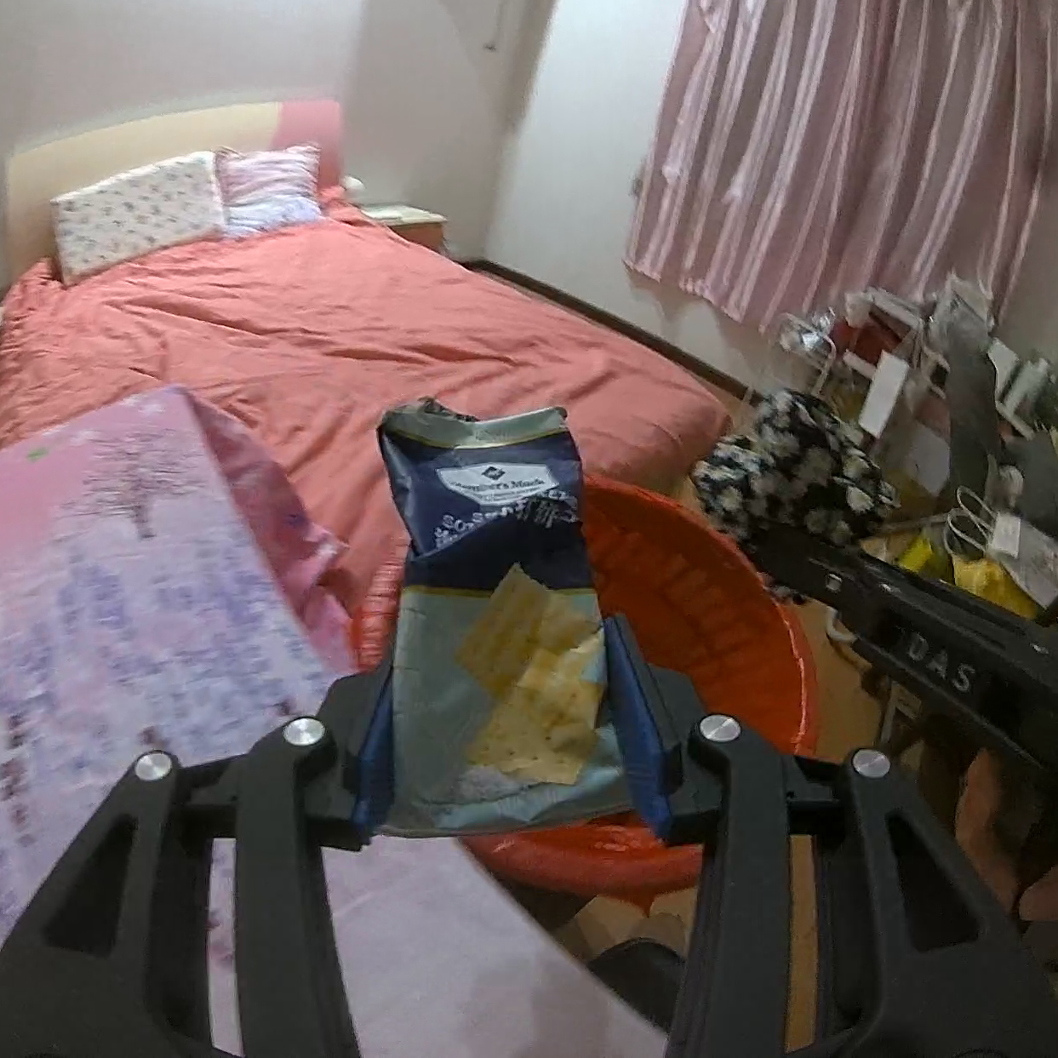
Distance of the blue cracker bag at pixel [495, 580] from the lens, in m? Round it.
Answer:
Around 0.11 metres.
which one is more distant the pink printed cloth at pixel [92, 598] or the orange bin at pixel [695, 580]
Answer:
The orange bin lies farther out.
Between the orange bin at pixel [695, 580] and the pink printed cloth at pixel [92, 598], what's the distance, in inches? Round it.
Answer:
About 16 inches, straight-line.
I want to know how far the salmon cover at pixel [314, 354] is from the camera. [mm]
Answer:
It's 1013 millimetres away.
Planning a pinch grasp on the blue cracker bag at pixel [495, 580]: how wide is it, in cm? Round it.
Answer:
It measures about 4 centimetres.
